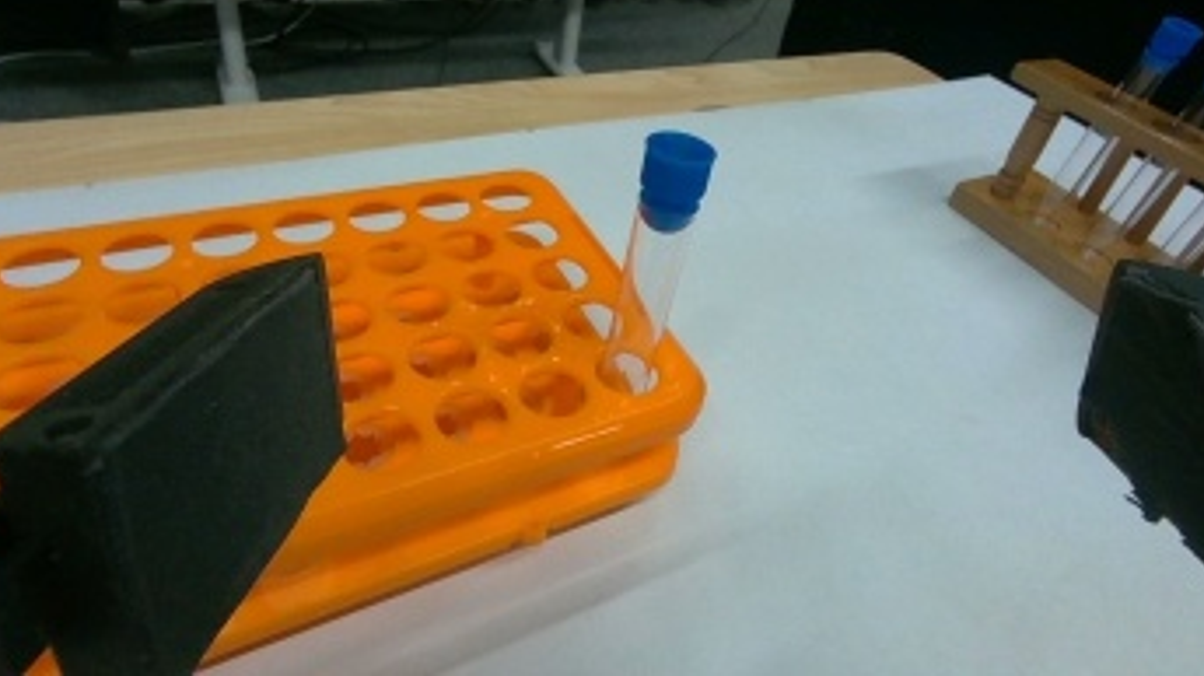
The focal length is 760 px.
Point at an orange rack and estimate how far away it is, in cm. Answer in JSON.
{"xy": [505, 450], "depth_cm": 18.3}
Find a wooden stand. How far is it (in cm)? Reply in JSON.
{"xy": [999, 197], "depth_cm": 40.5}
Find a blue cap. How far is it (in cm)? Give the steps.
Position in the image: (680, 155)
Endpoints: (661, 230), (685, 135)
Size in the image = √((685 − 661)² + (230 − 135)²) = 98 px
Physical size ≈ 2.3 cm
Distance = focal length × physical size ÷ size in the image = 760 × 2.3 ÷ 98 = 17.8 cm
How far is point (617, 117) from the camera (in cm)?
48.2
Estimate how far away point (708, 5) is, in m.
2.53
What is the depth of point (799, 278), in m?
0.34
